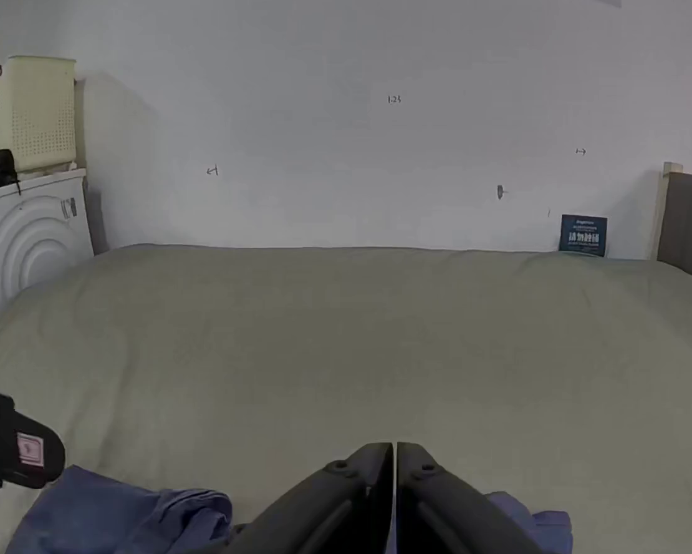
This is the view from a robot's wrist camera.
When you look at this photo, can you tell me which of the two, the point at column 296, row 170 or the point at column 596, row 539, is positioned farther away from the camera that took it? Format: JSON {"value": "point at column 296, row 170"}
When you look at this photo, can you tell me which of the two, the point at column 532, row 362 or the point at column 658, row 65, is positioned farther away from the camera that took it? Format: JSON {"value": "point at column 658, row 65"}
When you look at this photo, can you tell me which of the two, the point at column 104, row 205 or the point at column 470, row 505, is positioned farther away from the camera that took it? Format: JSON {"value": "point at column 104, row 205"}
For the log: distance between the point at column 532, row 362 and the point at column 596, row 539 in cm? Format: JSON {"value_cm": 27.4}
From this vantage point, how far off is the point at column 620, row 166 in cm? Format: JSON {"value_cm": 88.2}
